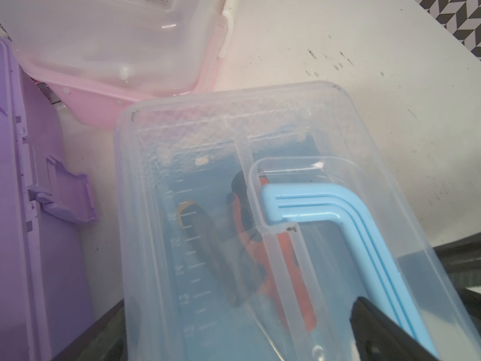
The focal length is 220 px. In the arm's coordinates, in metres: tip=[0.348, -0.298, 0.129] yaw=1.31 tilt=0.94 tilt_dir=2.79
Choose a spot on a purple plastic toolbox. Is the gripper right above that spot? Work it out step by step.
Purple plastic toolbox: pixel (2, 270)
Going straight down, the gripper lands at: (212, 296)
Offset right in the picture ≈ -0.182 m
Offset up in the picture ≈ 0.019 m
Picture right, in the arm's axes = (cos(yaw), sin(yaw)) = (cos(1.31), sin(1.31)) = (0.258, 0.966)
Picture up, in the arm's axes = (-sin(yaw), cos(yaw)) = (-0.966, 0.258)
Move = offset right × picture right + offset up × picture up = -0.182 × (0.258, 0.966) + 0.019 × (-0.966, 0.258) = (-0.065, -0.171) m
Goal = tip + move = (0.348, -0.298) + (-0.065, -0.171) = (0.283, -0.469) m
Length of the move = √((-0.065)² + (-0.171)²) = 0.183 m
Lined up (within 0.02 m)? 0.183 ≥ 0.02, so no
